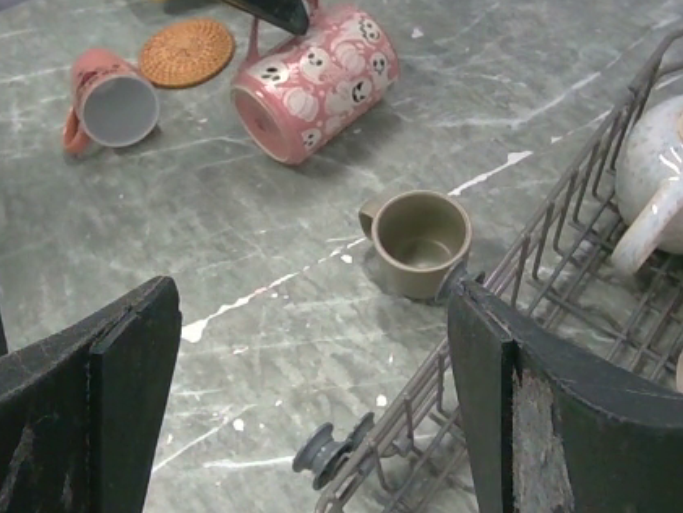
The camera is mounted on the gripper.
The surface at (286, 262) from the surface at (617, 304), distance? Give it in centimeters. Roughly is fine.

Best guess: 24 cm.

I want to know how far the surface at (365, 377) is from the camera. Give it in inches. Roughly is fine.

17 in from the camera.

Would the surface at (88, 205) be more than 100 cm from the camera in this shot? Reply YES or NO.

NO

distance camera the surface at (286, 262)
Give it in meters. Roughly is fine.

Close to 0.49 m.

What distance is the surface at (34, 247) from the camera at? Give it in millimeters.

It's roughly 525 mm from the lens.

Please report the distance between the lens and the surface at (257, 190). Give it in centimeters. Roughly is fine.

Around 53 cm.

